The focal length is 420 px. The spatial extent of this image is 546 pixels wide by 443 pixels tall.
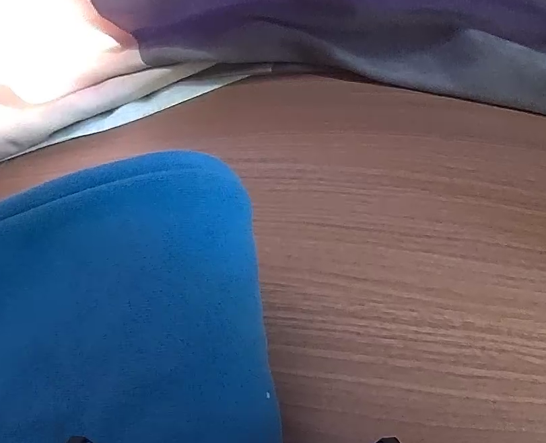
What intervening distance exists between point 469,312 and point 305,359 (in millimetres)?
62

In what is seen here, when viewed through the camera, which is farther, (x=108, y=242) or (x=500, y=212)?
(x=500, y=212)

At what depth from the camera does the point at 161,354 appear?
0.378ft

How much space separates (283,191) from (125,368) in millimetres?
110

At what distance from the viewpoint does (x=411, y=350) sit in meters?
0.129

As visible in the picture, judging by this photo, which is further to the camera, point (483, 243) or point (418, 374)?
point (483, 243)

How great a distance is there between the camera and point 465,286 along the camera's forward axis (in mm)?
143

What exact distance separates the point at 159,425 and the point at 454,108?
225 millimetres

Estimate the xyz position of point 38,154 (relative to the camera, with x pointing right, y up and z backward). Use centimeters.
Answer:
(-18.2, 6.2, -29.1)

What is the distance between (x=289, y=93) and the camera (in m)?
0.262

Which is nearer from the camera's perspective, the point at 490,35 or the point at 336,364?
the point at 336,364

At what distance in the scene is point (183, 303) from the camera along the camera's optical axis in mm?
121

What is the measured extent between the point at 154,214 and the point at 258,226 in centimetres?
6.1

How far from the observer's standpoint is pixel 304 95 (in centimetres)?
25.6

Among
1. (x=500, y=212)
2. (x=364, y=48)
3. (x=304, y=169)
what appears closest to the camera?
(x=500, y=212)

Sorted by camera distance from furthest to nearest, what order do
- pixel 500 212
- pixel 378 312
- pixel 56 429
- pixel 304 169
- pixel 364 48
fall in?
pixel 364 48 → pixel 304 169 → pixel 500 212 → pixel 378 312 → pixel 56 429

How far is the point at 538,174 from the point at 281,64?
0.590ft

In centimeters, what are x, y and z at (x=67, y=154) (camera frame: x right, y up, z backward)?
(-14.6, 5.6, -27.5)

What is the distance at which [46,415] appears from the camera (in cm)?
11.1

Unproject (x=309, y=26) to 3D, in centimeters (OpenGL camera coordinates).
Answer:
(2.6, 13.2, -25.6)

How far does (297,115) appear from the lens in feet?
0.788

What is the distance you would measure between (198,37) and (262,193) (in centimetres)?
15.3

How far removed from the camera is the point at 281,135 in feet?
0.747
